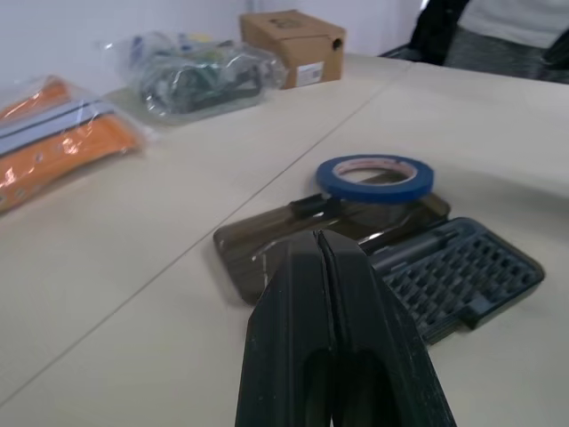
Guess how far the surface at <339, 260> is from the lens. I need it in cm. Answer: 7.3 cm
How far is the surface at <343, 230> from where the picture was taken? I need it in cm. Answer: 29.4 cm
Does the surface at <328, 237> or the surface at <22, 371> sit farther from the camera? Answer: the surface at <22, 371>
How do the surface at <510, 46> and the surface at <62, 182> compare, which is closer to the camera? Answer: the surface at <62, 182>
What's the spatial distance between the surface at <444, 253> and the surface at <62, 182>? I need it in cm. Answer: 37.6 cm
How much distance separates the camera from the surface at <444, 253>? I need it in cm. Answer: 25.7 cm
